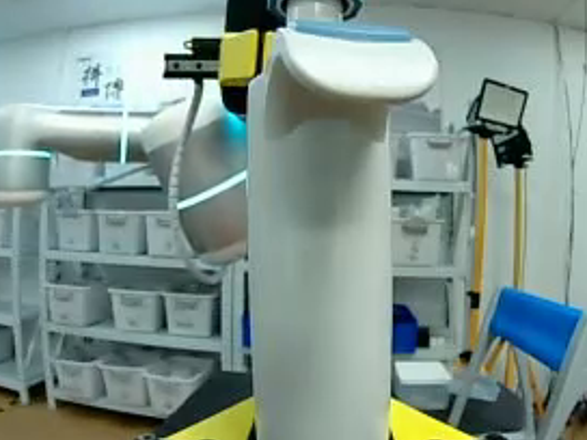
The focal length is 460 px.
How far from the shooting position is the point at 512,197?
2.560m

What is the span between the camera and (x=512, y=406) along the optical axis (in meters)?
0.771

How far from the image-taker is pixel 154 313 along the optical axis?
233.4 centimetres

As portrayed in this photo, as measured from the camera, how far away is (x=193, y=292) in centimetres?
261.1

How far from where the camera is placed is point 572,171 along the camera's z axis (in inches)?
100.12

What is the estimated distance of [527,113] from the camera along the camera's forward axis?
260.3 centimetres

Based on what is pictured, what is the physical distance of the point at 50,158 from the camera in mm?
752

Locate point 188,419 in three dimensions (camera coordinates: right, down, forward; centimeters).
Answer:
(-19.4, 35.7, 75.3)

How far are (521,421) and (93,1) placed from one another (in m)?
3.276

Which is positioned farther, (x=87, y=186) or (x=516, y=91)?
(x=87, y=186)

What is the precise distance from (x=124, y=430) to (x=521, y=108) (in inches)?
104.56

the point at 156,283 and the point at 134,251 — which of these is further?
the point at 156,283

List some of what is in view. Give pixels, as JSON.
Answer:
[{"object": "pipette", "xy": [329, 337]}]

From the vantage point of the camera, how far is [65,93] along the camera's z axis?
9.776ft

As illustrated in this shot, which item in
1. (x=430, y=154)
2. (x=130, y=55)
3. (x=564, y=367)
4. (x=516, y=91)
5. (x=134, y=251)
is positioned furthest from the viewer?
(x=130, y=55)

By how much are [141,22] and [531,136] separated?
9.133 feet

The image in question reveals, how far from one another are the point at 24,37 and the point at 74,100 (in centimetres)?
90.9

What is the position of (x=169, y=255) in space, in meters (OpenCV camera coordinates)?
(-0.635, 0.177, 2.264)
